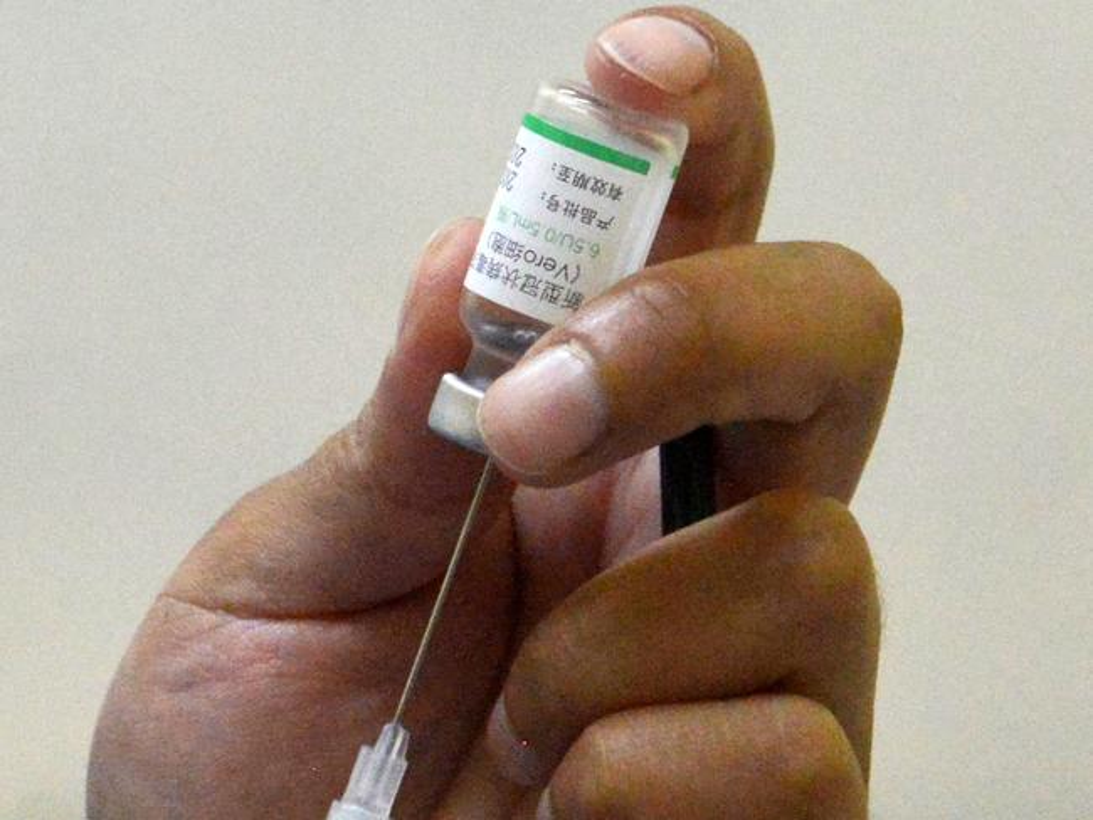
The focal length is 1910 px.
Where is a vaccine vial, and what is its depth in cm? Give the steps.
Position in the image: (557, 234)
Edge pixels: (439, 432), (631, 110)
Span in the image = √((631 - 439)² + (432 - 110)²) = 375 px
Physical span ≈ 3.6 cm
Depth = focal length · physical span / span in the image = 1910 · 3.6 / 375 = 18.3 cm
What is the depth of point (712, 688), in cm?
20.4
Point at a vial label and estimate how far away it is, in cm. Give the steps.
Position in the image: (557, 222)
Edge pixels: (513, 310), (596, 141)
Span in the image = √((596 - 513)² + (310 - 141)²) = 188 px
Physical span ≈ 1.8 cm
Depth = focal length · physical span / span in the image = 1910 · 1.8 / 188 = 18.3 cm
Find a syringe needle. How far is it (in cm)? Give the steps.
Position in the image: (443, 590)
Edge pixels: (396, 721), (490, 459)
Span in the image = √((490 - 396)² + (721 - 459)²) = 278 px
Physical span ≈ 2.9 cm
Depth = focal length · physical span / span in the image = 1910 · 2.9 / 278 = 19.9 cm
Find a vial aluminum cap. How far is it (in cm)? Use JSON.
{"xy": [458, 412], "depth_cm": 19.1}
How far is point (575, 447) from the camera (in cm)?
18.8
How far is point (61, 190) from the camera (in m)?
0.304
